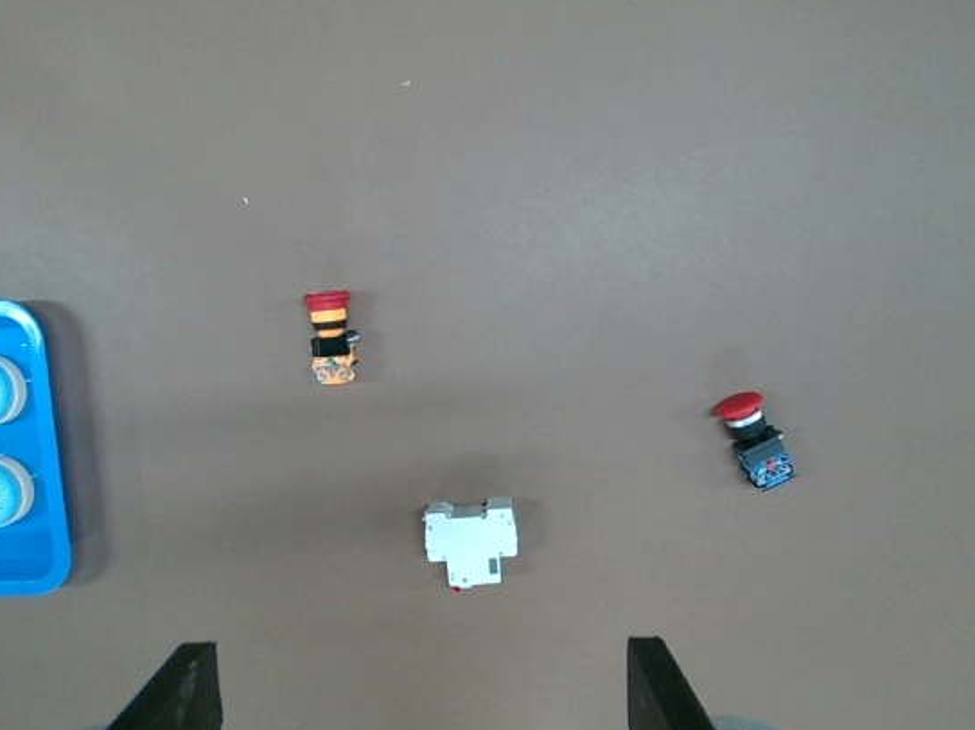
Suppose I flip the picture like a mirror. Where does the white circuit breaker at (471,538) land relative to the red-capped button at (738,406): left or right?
right
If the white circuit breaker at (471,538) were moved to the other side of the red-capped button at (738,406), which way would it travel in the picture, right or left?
right
